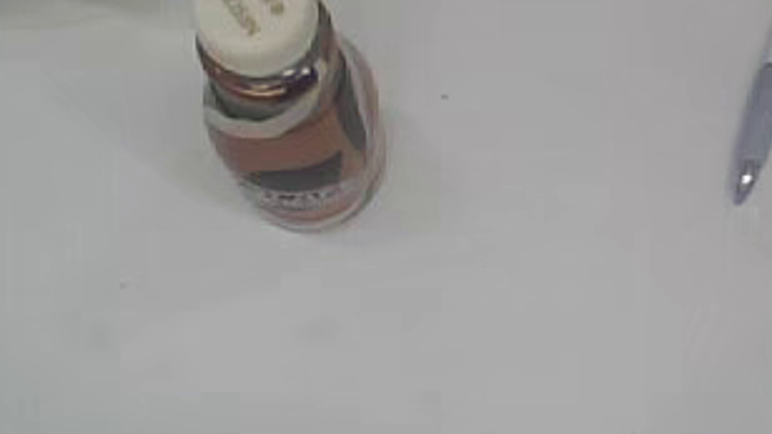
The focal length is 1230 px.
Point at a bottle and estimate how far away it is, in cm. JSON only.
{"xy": [294, 101], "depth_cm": 34.9}
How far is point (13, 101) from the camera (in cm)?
48.1
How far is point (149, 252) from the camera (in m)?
0.468
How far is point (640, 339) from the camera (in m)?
0.463
